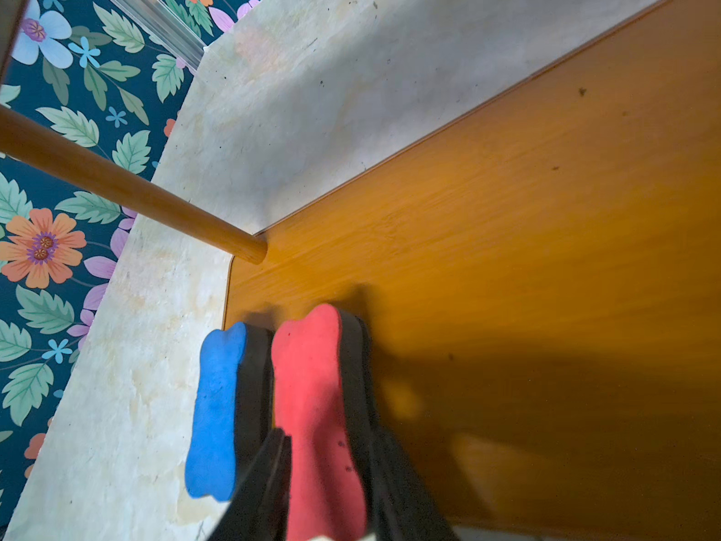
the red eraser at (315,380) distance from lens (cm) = 11.0
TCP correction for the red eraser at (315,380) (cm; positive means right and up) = -0.2, 0.5
